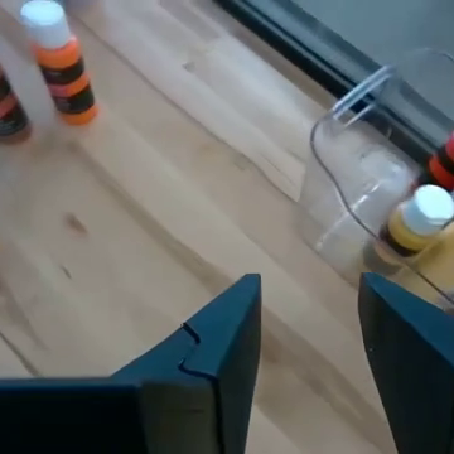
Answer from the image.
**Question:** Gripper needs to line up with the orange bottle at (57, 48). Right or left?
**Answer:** left

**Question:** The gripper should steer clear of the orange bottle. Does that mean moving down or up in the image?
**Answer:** down

